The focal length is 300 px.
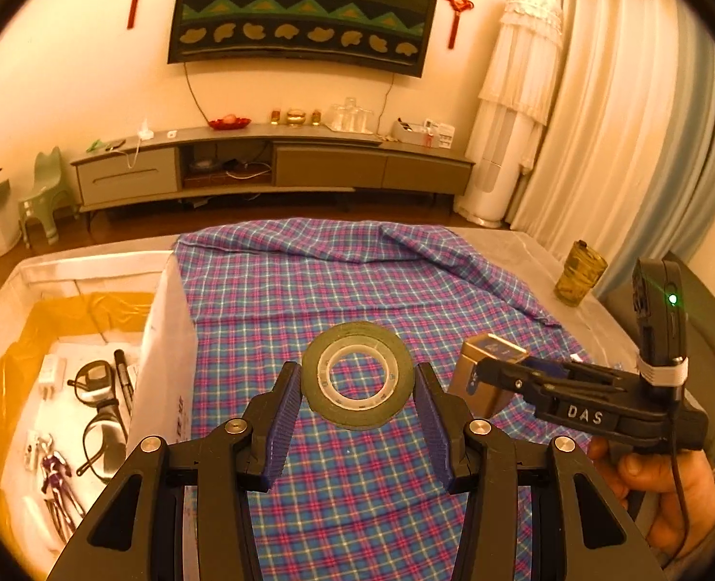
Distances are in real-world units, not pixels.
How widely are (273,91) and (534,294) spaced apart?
63.14 inches

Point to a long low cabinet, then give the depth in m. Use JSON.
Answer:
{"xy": [272, 165], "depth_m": 1.307}

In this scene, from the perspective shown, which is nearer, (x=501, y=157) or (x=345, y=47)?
(x=345, y=47)

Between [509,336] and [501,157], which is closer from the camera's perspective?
[509,336]

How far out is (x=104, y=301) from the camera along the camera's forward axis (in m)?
0.217

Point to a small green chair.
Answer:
[47,191]

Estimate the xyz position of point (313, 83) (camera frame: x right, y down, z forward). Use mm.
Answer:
(-244, -1170, 1371)

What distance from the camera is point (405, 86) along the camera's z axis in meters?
1.522

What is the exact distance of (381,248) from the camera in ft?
1.539

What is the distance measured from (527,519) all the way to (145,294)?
1.392ft

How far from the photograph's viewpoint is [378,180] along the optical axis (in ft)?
4.978

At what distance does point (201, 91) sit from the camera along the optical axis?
3.857 ft

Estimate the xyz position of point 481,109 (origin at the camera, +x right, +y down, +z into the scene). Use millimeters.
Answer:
(787, -1151, 1511)

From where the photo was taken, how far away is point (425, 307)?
0.406 m

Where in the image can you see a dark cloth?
(301,17)

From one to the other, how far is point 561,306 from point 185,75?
1.867 metres

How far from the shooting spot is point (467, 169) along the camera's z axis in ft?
5.322

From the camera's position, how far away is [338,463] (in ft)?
0.742

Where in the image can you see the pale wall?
(69, 69)

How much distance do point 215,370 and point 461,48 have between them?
2194mm

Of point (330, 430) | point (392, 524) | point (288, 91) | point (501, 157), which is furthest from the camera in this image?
point (501, 157)
